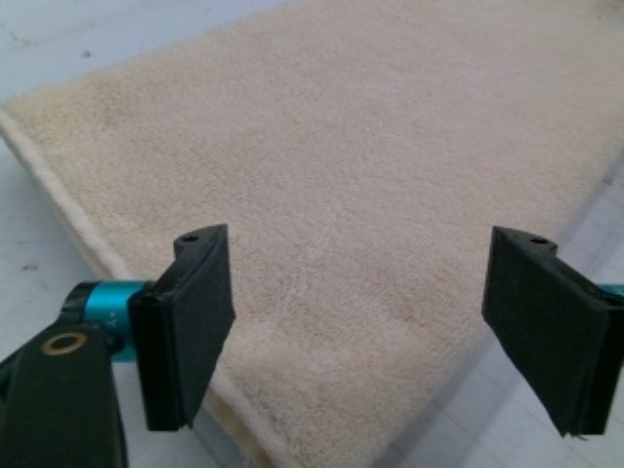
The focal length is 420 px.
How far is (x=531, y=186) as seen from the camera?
0.164 meters

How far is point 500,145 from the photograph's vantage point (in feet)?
0.584

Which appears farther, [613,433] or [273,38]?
[273,38]

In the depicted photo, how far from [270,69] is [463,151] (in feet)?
0.312

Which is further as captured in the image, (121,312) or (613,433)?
(613,433)

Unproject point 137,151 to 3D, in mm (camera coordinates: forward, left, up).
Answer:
(162, 67, 32)

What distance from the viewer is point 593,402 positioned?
0.225 ft

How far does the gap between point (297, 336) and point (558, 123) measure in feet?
0.502

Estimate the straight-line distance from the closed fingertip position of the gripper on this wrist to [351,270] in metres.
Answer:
0.026

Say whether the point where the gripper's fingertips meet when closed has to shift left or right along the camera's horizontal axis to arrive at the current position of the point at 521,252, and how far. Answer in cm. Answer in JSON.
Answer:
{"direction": "right", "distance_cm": 3.2}

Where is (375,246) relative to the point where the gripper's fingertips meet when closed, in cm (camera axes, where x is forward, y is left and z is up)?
(3.1, -1.0, 0.3)

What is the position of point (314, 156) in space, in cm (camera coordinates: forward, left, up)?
(16.8, -0.1, 3.0)

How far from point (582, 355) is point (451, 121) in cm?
13.8

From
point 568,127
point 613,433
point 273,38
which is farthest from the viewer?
point 273,38

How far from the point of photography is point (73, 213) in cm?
14.1

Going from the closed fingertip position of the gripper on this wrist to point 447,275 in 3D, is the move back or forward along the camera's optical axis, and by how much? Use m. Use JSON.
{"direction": "forward", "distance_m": 0.022}

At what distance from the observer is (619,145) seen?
181mm

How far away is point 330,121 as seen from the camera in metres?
0.181

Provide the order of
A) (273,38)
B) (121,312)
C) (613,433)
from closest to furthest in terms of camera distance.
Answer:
(121,312), (613,433), (273,38)

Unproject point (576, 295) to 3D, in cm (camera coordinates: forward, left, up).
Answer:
(7.1, -4.5, -1.0)

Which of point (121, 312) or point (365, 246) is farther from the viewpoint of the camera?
point (365, 246)

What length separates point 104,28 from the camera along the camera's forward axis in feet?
0.845

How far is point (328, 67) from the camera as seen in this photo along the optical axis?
0.202 meters

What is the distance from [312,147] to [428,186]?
4.8 centimetres

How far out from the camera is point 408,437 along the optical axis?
0.422ft

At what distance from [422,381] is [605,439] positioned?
6.7cm

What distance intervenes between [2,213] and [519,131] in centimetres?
21.8
